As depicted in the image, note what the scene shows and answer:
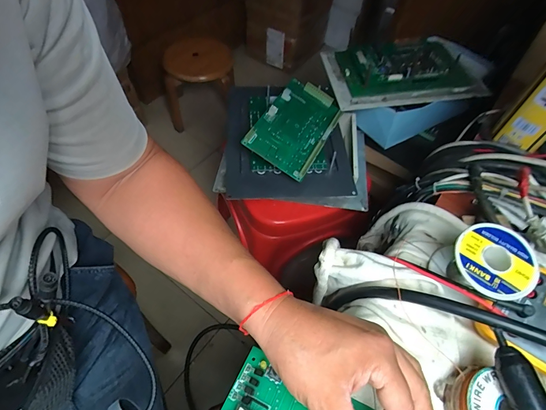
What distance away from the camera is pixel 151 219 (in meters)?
0.290

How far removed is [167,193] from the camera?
0.974ft

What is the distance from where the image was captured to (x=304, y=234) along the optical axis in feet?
2.116

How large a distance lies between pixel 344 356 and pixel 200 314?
799mm

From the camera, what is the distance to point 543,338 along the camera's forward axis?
0.254 metres

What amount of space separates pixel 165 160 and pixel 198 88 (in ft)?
3.860

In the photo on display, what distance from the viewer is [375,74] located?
2.152 ft

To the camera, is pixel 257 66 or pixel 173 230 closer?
pixel 173 230

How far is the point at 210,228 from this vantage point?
292 millimetres

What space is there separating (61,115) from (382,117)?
0.556 meters

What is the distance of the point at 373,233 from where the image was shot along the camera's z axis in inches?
19.30

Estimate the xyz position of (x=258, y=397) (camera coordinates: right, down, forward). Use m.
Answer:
(-0.012, 0.160, 0.269)

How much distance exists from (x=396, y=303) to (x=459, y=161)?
0.253 meters

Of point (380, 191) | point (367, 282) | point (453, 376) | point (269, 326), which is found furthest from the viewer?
point (380, 191)

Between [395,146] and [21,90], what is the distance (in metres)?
0.683

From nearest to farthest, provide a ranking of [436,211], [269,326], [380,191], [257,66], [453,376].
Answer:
[269,326], [453,376], [436,211], [380,191], [257,66]

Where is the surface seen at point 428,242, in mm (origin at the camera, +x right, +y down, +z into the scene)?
(171, 42, 356)

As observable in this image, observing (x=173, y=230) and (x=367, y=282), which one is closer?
(x=173, y=230)

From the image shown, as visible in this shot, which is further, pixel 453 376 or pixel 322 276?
pixel 322 276

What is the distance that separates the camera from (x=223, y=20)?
1362 millimetres

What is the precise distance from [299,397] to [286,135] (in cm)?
42.0

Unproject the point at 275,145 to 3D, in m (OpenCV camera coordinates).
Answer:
(0.003, -0.100, 0.546)

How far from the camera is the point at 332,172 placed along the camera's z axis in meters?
0.588
